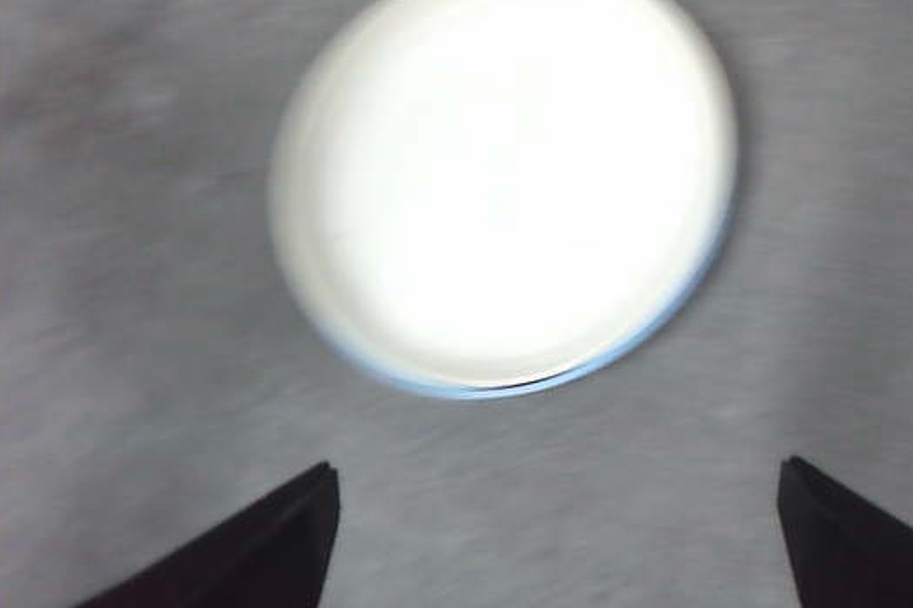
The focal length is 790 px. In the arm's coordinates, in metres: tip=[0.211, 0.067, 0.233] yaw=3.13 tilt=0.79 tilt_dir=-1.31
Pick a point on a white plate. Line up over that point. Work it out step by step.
White plate: pixel (501, 167)
Spot straight below the gripper: (693, 569)
Gap right in the picture ~ -0.081 m
Gap up in the picture ~ 0.183 m
Picture right, in the arm's axes = (cos(yaw), sin(yaw)) = (cos(3.13), sin(3.13)) = (-1.000, 0.012)
Picture up, in the arm's axes = (-sin(yaw), cos(yaw)) = (-0.012, -1.000)
Move = gap right * picture right + gap up * picture up = -0.081 * (-1.000, 0.012) + 0.183 * (-0.012, -1.000) = (0.079, -0.184) m
Goal = tip + move = (0.211, 0.067) + (0.079, -0.184) = (0.290, -0.117) m
Length of the move = sqrt(0.079**2 + (-0.184)**2) = 0.200 m
Lined up before moving (within 0.02 m)? 0.200 >= 0.02, so no
